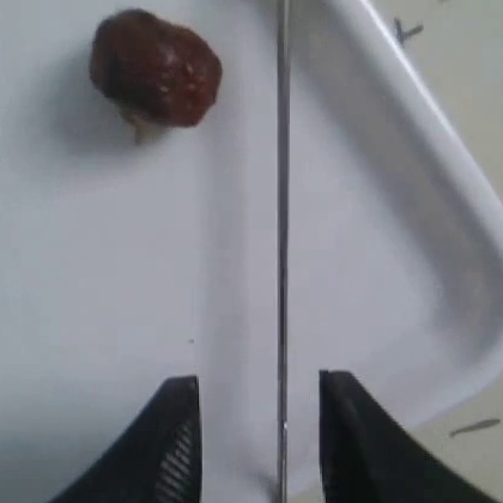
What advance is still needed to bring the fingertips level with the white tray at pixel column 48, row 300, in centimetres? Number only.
3.6
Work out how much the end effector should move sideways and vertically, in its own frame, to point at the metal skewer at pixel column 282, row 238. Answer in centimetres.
0.6 right, 2.6 up
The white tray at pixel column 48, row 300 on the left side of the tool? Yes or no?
yes
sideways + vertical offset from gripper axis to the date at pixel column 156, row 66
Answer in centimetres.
1.9 left, 6.7 up
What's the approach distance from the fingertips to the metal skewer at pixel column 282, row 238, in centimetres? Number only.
3.6
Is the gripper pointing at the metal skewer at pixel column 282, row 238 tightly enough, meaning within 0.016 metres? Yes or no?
no
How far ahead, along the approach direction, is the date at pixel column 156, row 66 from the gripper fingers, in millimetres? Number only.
17
